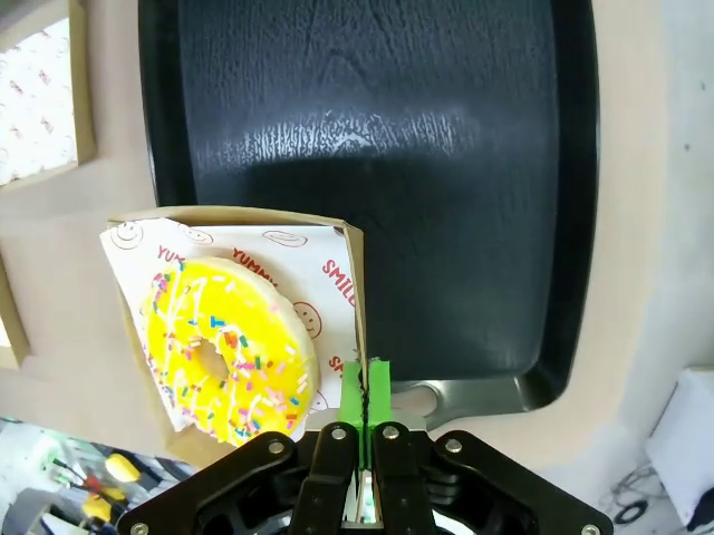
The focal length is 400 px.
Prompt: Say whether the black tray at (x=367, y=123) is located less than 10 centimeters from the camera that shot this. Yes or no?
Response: no

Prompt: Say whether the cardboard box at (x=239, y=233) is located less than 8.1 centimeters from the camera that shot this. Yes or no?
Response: no

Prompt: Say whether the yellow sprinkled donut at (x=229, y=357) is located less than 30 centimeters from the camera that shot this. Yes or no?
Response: yes

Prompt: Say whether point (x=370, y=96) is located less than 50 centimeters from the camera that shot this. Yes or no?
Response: yes

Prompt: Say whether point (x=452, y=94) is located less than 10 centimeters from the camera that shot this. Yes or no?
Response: no

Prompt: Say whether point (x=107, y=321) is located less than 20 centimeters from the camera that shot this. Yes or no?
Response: no

